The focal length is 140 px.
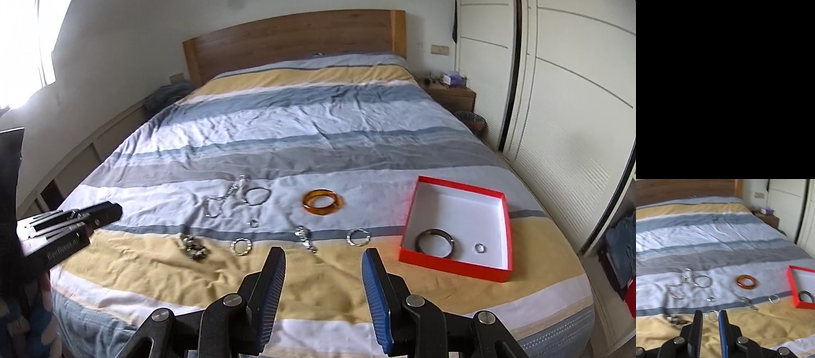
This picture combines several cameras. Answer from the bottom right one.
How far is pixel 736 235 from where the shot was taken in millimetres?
872

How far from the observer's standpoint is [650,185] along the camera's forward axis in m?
1.34

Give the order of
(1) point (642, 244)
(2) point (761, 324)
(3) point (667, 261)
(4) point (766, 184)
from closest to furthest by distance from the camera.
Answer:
(2) point (761, 324) → (3) point (667, 261) → (1) point (642, 244) → (4) point (766, 184)

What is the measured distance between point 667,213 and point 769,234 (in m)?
1.00

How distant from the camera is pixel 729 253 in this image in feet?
2.20

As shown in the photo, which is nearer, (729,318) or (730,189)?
(729,318)

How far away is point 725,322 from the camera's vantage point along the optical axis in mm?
97

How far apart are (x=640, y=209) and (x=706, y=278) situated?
136.5cm

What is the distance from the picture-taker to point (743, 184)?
1762mm

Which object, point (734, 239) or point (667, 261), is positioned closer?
point (667, 261)

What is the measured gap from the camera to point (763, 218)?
1774mm

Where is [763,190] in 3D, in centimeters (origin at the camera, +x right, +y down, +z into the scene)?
(64.6, -126.7, 189.7)

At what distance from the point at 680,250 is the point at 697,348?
651 mm

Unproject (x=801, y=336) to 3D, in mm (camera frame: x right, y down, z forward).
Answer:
(238, 198, 333)

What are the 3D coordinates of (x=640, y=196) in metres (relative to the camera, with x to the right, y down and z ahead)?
(-1.094, -1.001, 1.372)

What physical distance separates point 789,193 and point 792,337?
1798 millimetres

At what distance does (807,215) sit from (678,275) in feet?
5.15

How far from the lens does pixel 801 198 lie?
51.87 inches

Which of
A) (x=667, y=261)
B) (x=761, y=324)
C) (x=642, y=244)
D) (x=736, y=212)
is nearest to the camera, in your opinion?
(x=761, y=324)

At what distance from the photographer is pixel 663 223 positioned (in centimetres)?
101.6

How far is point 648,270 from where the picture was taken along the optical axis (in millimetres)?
518

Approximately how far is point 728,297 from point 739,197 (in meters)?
1.77

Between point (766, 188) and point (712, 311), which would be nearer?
point (712, 311)
